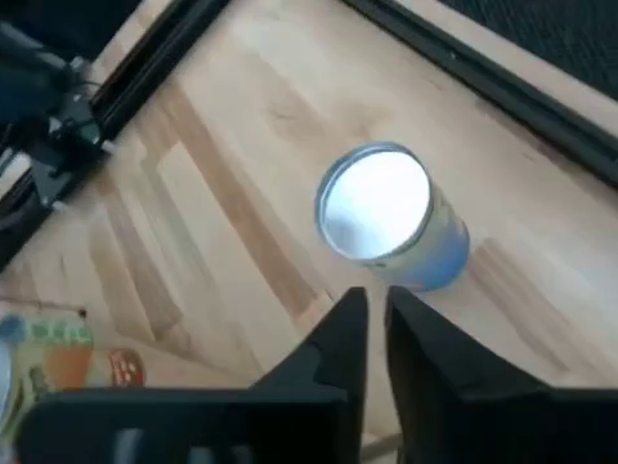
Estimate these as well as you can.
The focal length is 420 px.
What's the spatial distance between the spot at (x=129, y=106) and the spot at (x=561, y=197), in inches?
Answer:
20.1
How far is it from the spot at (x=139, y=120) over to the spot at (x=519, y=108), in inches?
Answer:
17.9
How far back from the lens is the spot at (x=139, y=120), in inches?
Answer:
21.7
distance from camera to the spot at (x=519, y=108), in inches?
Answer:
11.0
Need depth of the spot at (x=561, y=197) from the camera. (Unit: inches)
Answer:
10.2
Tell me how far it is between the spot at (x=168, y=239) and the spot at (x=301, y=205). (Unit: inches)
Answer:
6.5
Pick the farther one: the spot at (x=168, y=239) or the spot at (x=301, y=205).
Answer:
spot at (x=168, y=239)
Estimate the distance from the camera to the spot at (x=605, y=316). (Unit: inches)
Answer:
9.0
